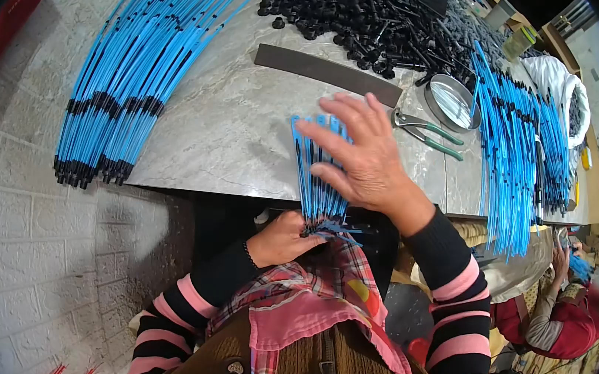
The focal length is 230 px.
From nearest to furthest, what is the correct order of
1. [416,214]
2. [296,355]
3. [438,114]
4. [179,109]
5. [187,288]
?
[296,355], [416,214], [187,288], [179,109], [438,114]

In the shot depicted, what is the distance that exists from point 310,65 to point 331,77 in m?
0.039

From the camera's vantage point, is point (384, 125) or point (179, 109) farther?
point (179, 109)

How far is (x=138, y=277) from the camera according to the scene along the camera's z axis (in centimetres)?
53.0

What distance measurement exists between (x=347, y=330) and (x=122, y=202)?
590mm

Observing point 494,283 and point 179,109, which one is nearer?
point 179,109

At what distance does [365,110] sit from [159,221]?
29.46 inches

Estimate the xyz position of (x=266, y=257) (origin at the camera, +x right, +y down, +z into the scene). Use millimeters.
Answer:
(-44, 95, 292)

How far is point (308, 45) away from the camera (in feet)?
1.143

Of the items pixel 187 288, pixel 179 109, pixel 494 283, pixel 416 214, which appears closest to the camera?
pixel 416 214

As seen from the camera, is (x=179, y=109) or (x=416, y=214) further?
(x=179, y=109)

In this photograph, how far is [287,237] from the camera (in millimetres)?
290

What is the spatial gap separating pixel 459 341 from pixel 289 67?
1.477 feet

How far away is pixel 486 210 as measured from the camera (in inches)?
13.04

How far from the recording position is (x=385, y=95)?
0.333 meters

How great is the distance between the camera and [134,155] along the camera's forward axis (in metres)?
0.275

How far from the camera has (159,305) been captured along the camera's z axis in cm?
24.8

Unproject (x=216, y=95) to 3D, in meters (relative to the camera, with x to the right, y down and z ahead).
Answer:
(-0.128, -0.143, 0.317)

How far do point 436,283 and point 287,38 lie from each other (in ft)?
1.509

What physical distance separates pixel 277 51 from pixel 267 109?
0.107 metres

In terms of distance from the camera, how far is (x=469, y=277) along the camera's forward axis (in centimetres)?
21.6

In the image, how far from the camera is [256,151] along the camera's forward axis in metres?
0.307

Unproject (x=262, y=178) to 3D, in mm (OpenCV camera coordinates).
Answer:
(-49, -11, 302)
